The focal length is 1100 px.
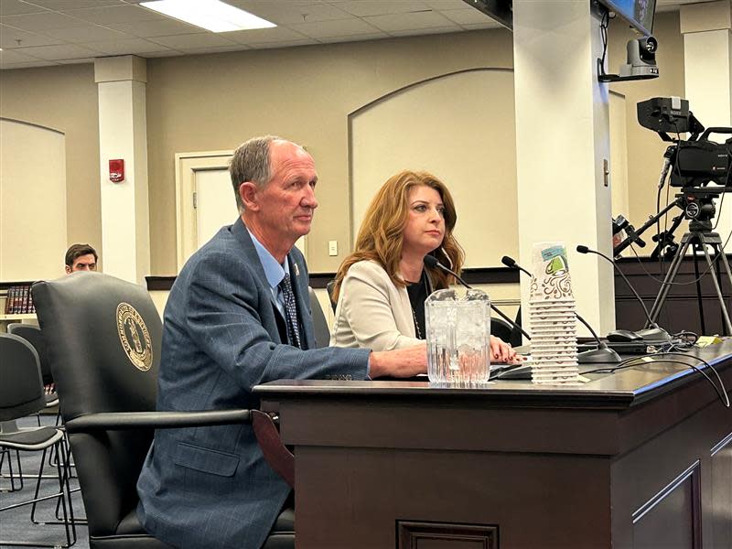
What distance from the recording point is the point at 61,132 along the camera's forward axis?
1022 centimetres

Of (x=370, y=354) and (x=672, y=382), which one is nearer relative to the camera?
(x=672, y=382)

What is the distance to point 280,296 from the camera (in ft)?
7.76

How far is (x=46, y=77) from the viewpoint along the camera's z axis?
10.2 meters

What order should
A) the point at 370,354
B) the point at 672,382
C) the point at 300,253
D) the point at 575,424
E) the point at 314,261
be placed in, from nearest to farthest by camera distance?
the point at 575,424, the point at 672,382, the point at 370,354, the point at 300,253, the point at 314,261

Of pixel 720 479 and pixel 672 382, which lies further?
pixel 720 479

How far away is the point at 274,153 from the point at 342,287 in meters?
0.66

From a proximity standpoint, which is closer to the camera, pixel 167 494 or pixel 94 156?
pixel 167 494

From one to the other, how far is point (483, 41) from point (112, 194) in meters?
3.53

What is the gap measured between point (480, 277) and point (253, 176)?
6.02m

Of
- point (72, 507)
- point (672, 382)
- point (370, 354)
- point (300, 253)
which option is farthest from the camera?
point (72, 507)

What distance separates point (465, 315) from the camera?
1.67 meters

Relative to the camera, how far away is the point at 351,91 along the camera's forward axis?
9328 millimetres

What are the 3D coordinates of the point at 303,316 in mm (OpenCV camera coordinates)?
(-138, 92, 2424)

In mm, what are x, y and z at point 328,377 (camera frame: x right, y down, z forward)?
(-69, 187, 1998)

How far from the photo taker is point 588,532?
144 cm

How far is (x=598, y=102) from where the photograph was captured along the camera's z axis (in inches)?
218

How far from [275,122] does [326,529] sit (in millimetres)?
8174

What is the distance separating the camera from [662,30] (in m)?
8.39

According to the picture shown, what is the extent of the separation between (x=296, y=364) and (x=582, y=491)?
0.72 m

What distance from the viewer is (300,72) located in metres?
9.47

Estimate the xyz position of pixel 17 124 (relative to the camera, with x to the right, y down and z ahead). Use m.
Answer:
(-3.33, -1.43, 10.51)

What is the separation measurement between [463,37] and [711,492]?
7185 millimetres
